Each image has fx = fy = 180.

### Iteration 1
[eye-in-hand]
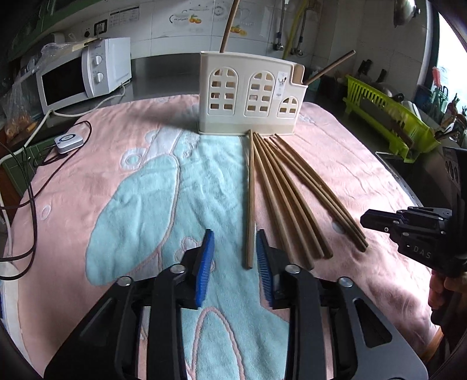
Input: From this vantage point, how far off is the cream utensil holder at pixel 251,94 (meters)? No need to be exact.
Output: 0.26
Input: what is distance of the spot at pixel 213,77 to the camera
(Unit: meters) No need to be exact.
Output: 0.23

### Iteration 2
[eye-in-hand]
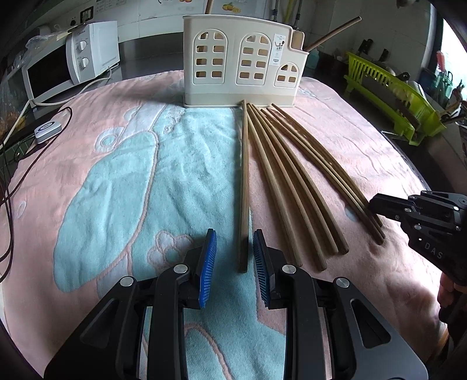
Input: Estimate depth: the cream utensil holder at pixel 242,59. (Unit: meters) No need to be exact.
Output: 0.20
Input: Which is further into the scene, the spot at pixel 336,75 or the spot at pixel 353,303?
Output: spot at pixel 336,75
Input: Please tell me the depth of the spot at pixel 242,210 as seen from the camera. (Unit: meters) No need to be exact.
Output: 0.14

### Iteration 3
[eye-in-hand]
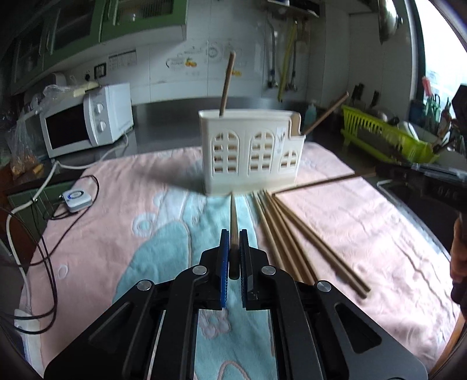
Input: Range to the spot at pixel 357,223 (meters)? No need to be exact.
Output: 0.27
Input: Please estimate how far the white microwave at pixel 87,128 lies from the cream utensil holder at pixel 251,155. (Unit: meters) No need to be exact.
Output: 0.68
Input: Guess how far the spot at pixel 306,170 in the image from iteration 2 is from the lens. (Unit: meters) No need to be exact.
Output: 0.18

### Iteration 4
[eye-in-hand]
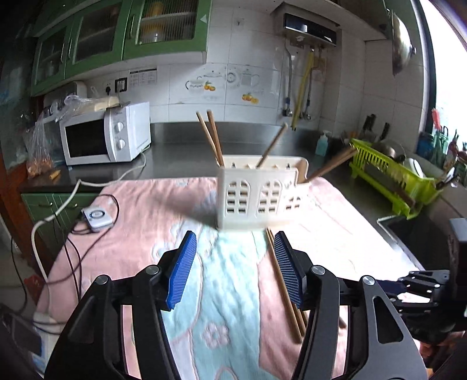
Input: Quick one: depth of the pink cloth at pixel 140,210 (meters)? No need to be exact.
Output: 0.40
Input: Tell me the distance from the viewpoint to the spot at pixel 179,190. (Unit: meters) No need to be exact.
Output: 0.50
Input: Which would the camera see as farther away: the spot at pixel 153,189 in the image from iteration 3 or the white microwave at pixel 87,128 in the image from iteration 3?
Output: white microwave at pixel 87,128 in the image from iteration 3
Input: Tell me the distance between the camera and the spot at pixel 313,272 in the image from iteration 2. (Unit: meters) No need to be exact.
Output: 0.12
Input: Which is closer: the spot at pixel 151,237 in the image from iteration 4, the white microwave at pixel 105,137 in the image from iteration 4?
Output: spot at pixel 151,237 in the image from iteration 4
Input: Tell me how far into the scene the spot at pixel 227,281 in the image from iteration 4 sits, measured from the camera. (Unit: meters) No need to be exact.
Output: 0.26
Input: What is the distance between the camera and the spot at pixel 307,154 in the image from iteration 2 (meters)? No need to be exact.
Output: 0.20
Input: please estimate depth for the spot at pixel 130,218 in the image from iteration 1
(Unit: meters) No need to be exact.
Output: 0.17
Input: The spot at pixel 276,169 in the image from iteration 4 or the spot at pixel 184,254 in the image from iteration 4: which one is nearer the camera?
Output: spot at pixel 184,254 in the image from iteration 4
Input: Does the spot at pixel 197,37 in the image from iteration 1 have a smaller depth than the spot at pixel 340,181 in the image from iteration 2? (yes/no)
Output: no
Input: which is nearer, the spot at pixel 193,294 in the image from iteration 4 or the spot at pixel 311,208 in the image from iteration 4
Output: spot at pixel 193,294 in the image from iteration 4
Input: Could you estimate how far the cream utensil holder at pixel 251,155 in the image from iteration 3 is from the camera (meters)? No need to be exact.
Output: 0.30
